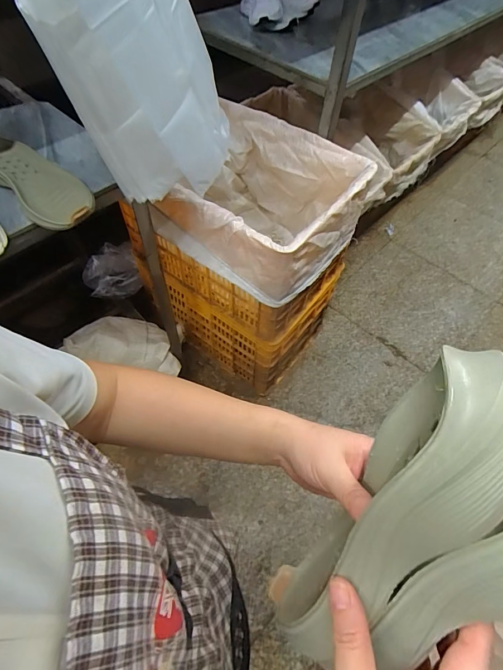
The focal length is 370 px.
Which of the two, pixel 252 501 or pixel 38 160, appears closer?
pixel 38 160

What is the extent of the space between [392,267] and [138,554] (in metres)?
2.01

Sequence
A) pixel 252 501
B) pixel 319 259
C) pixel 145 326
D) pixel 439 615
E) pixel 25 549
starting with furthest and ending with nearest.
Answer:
1. pixel 145 326
2. pixel 252 501
3. pixel 319 259
4. pixel 439 615
5. pixel 25 549

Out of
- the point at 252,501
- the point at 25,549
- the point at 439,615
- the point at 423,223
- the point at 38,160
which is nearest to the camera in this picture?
the point at 25,549

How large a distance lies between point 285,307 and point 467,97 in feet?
6.21

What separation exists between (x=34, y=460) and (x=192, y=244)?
2.886 feet

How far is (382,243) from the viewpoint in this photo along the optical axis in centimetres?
208.3

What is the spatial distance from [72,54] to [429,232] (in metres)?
2.13

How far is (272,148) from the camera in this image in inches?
47.85

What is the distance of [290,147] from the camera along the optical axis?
115.3cm

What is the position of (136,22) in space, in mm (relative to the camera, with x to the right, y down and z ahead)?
(-148, -406, 466)

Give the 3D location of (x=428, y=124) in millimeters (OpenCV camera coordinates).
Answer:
(867, -1035, 1768)

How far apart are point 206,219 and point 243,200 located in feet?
1.68

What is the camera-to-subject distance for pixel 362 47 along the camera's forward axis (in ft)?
4.41

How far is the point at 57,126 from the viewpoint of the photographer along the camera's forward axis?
86.7 centimetres

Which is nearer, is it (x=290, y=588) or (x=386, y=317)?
(x=290, y=588)

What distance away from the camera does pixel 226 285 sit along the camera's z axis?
1138 mm

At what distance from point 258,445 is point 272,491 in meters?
1.07

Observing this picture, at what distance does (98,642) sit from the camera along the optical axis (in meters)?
0.19

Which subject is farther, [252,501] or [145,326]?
[145,326]

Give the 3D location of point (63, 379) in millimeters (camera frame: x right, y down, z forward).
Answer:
(-150, 35, 304)

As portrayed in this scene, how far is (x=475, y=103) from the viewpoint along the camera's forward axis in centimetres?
192.5

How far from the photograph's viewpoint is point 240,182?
1.41 metres
